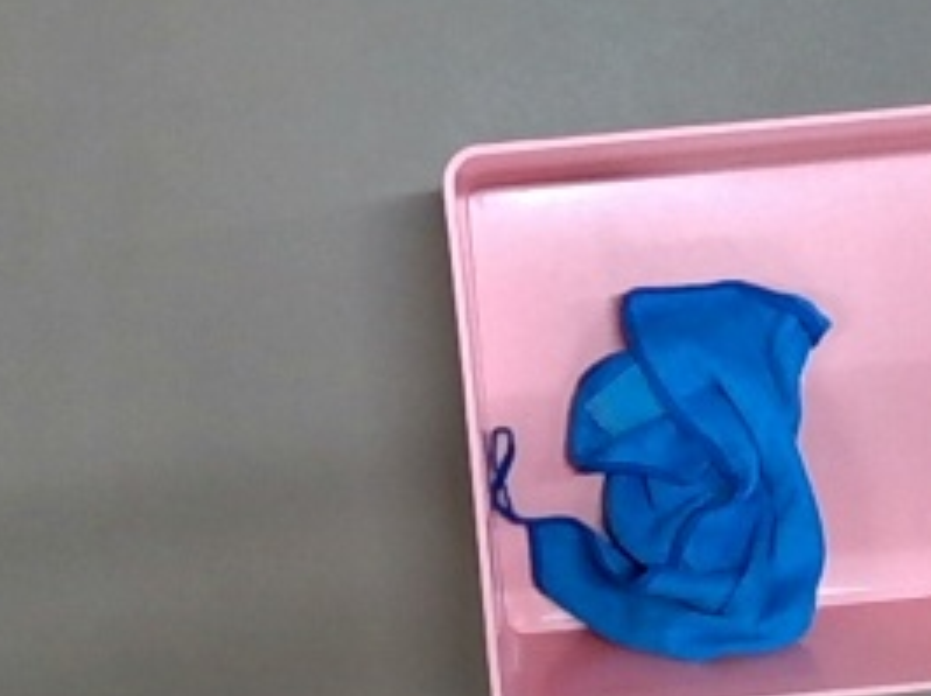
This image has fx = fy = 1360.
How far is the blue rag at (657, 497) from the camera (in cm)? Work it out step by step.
True size ≈ 16.7 cm
Endpoints: (655, 651), (661, 288)
Apparent size = √((661 - 655)² + (651 - 288)²) = 363 px
Depth = focal length · true size / apparent size = 1360 · 16.7 / 363 = 62.6 cm
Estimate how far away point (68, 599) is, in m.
0.668
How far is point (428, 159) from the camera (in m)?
0.638
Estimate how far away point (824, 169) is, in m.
0.637
